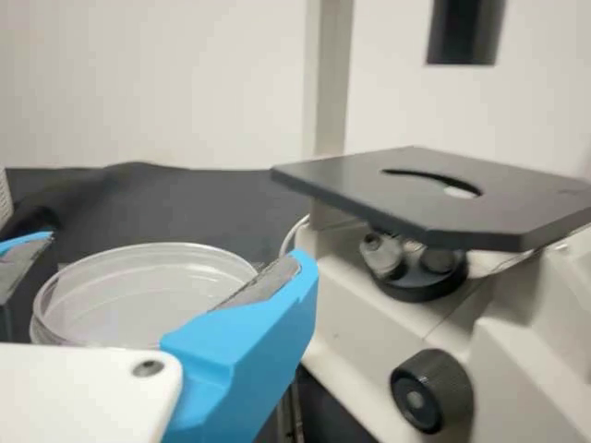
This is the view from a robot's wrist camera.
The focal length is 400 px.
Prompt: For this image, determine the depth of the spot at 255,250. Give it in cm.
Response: 60.4cm.

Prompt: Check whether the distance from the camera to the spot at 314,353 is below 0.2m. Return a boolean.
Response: false

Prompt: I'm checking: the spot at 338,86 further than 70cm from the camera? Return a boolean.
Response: false

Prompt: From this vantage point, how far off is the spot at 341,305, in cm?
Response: It's about 33.8cm away.

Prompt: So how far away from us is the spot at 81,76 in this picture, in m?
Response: It's about 1.010m away.

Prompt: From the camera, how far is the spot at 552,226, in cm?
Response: Approximately 22.2cm.

